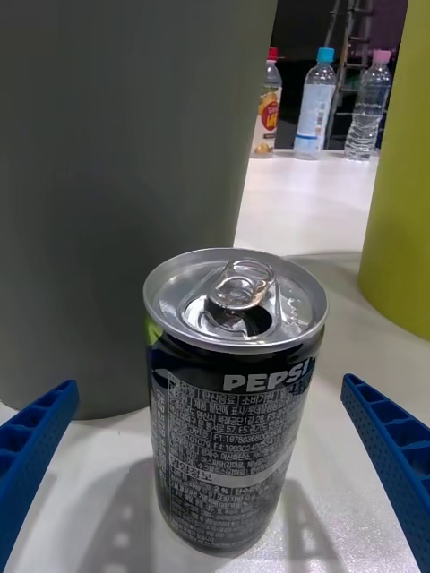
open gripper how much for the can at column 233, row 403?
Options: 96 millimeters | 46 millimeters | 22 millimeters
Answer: 46 millimeters
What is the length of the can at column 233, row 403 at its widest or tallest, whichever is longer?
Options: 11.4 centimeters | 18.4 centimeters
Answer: 11.4 centimeters
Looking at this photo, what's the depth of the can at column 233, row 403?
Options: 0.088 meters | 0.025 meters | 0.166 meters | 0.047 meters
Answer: 0.088 meters
